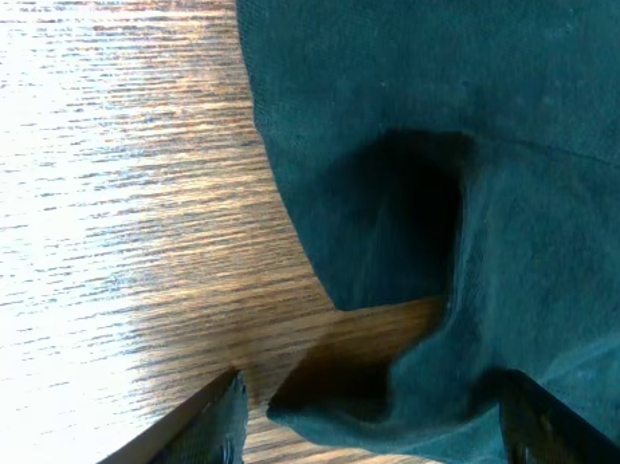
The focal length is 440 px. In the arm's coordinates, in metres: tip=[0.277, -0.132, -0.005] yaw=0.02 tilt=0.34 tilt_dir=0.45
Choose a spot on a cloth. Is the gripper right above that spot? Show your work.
Cloth: at (534, 148)
Where the gripper would land: (358, 362)
Error right in the image ≈ 0.042 m
Error up in the image ≈ 0.050 m
Image right, in the arm's axes = (cos(yaw), sin(yaw)) = (cos(0.02), sin(0.02)) = (1.000, 0.020)
Image up, in the arm's axes = (-sin(yaw), cos(yaw)) = (-0.020, 1.000)
Move = error right × image right + error up × image up = 0.042 × (1.000, 0.020) + 0.050 × (-0.020, 1.000) = (0.041, 0.051) m
New position = tip + move = (0.277, -0.132) + (0.041, 0.051) = (0.318, -0.081) m
Distance to move = √(0.041² + 0.051²) = 0.065 m
Lined up (within 0.02 m)? 0.065 ≥ 0.02, so no
